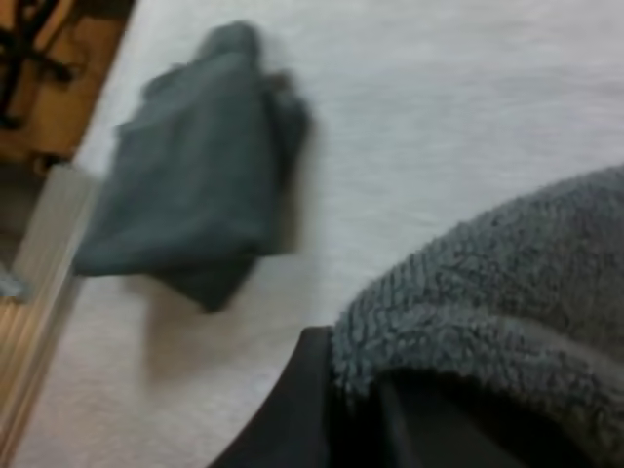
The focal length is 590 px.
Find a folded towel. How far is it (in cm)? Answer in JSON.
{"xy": [194, 184], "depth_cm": 33.0}
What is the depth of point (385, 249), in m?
0.311
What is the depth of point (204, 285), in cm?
36.2
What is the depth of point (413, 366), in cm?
9.6
